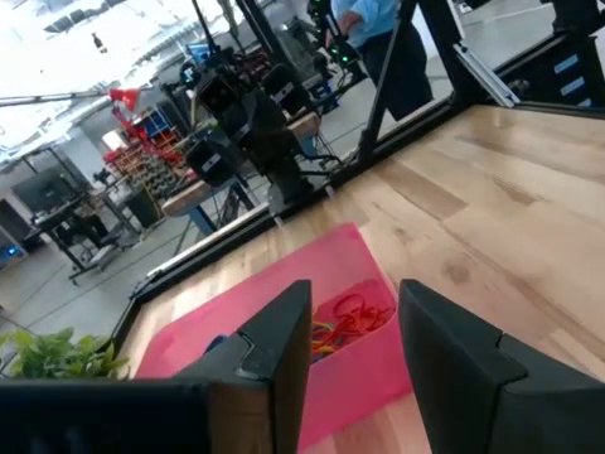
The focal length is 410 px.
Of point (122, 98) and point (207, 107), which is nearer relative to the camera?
point (207, 107)

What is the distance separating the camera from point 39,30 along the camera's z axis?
4297 millimetres

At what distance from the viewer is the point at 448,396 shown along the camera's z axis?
0.07 metres

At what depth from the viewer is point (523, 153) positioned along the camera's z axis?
481mm

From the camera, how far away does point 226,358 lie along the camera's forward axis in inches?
2.56

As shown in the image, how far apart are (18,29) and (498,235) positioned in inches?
209.48

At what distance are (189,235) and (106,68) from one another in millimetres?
1984

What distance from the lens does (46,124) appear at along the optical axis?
15.050 ft

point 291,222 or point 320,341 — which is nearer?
point 320,341

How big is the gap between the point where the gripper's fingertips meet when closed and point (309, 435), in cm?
23.0

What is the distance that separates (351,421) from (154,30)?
4.99m

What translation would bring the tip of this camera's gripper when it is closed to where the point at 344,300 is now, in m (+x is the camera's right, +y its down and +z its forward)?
(0.029, 0.058, 0.321)

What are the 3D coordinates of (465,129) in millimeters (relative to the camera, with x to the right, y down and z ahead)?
(267, -159, 652)

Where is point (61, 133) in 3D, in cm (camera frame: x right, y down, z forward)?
(-265.5, -103.5, 463.8)

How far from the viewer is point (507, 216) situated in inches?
15.51

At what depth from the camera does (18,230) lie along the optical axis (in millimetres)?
4806

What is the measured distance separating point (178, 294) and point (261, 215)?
0.699 feet

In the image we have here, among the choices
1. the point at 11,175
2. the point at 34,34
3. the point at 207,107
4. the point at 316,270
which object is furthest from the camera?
the point at 11,175

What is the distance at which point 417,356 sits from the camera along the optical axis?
8.8cm

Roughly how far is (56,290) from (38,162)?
150.5 centimetres

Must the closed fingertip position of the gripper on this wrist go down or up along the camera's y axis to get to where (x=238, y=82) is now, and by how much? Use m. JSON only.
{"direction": "up", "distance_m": 0.222}

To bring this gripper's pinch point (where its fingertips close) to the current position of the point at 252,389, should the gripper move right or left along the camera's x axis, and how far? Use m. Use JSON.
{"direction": "left", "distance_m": 0.023}

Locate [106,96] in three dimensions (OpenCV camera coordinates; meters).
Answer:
(-2.146, -1.433, 4.601)

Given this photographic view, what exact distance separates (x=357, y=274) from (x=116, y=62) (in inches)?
191.85

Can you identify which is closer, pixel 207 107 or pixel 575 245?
pixel 575 245

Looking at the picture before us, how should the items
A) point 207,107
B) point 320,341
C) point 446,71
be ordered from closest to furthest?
point 320,341
point 207,107
point 446,71

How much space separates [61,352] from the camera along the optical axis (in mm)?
387
